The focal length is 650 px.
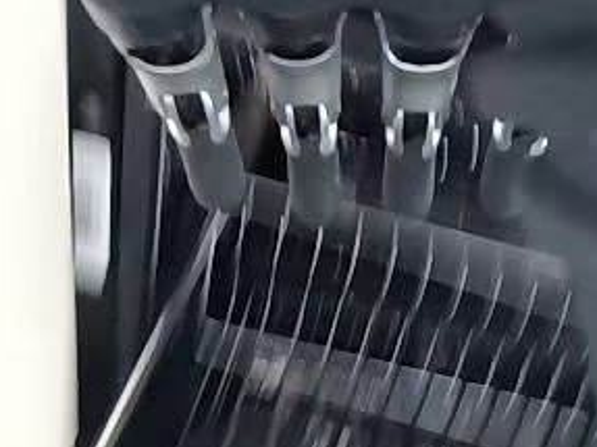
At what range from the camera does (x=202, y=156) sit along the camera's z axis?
15.9 cm

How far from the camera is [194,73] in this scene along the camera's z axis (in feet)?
0.440

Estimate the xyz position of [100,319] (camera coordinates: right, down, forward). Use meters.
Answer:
(-0.095, 0.048, 0.330)

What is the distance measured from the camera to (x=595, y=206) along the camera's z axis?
0.064m

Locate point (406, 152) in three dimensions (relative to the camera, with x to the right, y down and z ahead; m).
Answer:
(0.026, -0.017, 0.158)

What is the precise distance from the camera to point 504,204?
0.161 metres

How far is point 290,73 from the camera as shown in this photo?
0.457 feet

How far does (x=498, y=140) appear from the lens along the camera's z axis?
15.6 cm

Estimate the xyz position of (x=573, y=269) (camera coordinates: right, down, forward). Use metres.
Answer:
(0.030, 0.005, 0.068)

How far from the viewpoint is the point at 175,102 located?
144 mm

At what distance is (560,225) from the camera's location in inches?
2.61

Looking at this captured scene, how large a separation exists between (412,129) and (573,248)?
0.294ft

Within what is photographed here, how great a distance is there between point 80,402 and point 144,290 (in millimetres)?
89

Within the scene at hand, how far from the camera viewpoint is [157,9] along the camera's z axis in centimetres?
10.1
